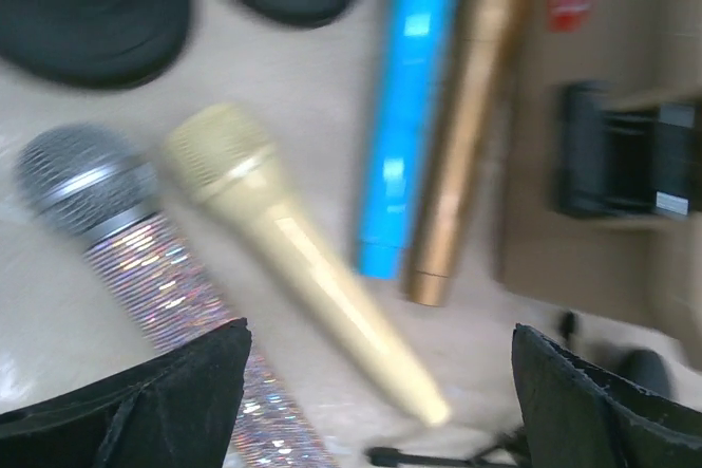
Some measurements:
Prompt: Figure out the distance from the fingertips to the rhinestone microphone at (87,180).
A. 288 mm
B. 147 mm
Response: B

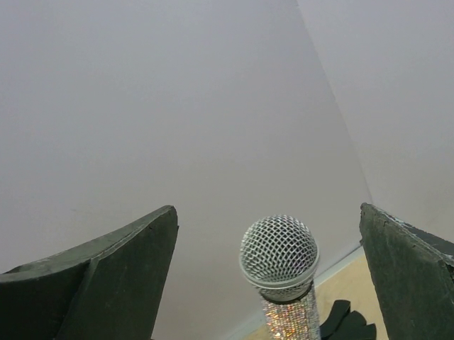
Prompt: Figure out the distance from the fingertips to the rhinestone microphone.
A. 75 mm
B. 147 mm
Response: A

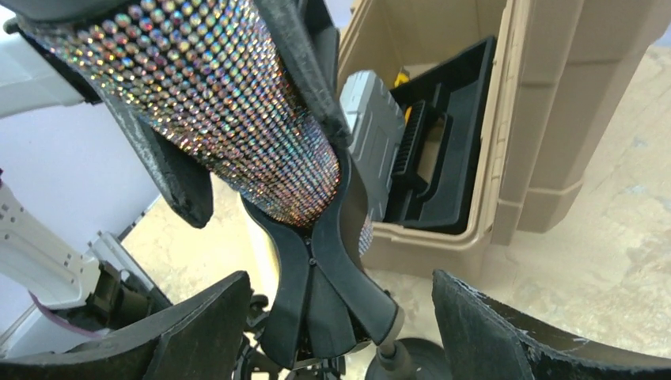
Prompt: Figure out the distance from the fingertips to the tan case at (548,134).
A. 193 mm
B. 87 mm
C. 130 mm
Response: A

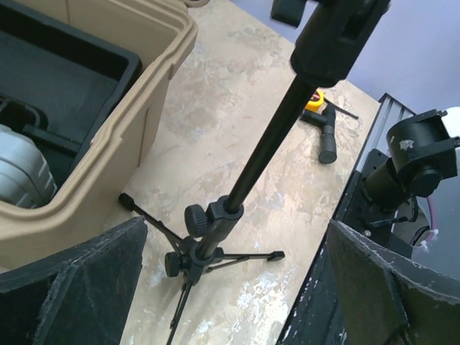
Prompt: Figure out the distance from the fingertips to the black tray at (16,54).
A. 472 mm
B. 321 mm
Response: B

